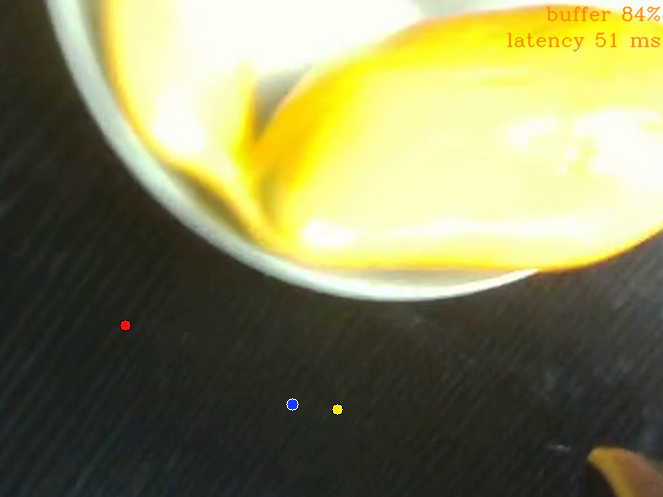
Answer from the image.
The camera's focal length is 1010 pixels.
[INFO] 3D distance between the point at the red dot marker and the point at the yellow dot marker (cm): 6.4
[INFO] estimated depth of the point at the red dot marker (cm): 26.5
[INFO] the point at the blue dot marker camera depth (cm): 27.9
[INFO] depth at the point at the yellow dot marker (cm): 28.3
